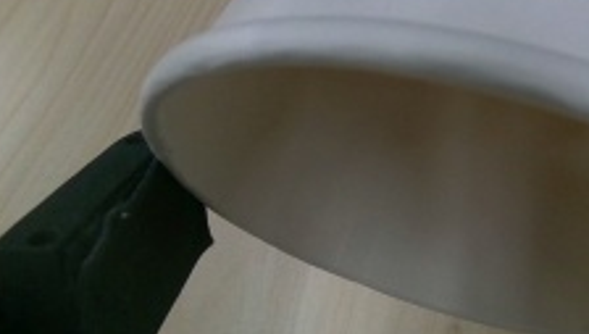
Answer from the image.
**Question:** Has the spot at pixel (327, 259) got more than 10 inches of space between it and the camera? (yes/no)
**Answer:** No

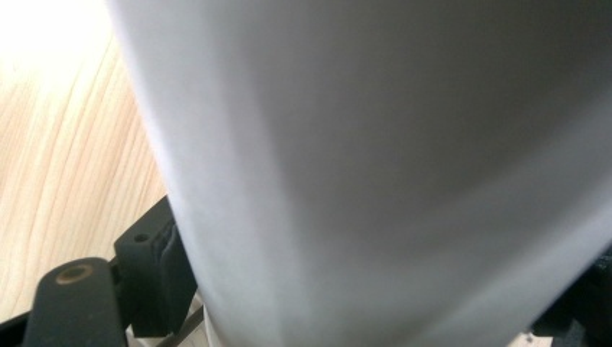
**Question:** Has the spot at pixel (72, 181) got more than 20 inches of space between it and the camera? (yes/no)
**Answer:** No

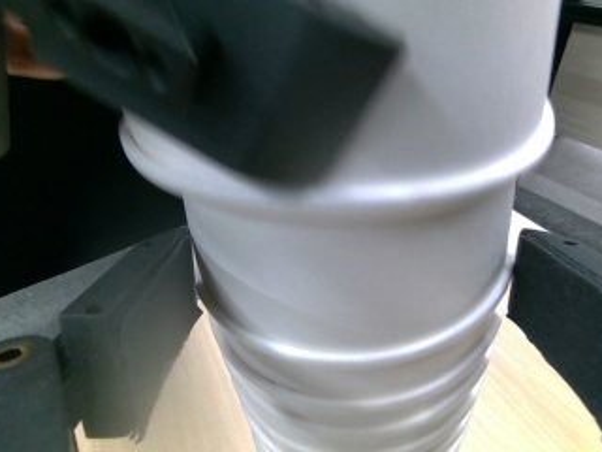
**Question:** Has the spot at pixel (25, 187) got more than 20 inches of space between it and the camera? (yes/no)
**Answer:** Yes

